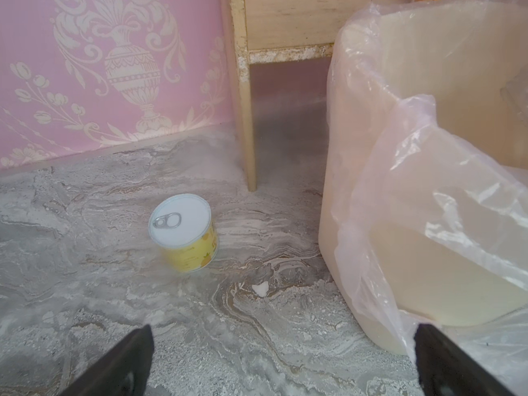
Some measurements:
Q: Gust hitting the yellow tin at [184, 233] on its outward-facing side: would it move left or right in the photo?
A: Right
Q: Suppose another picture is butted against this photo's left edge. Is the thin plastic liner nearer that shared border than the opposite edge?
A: No
